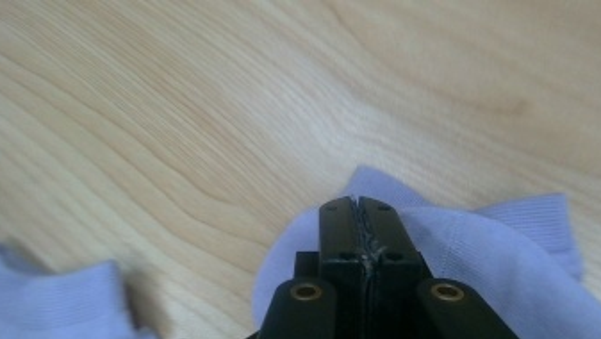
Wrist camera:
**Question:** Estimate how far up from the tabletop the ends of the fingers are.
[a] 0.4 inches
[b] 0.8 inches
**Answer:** [b]

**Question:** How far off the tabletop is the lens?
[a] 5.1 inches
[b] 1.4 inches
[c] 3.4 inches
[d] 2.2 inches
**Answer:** [a]

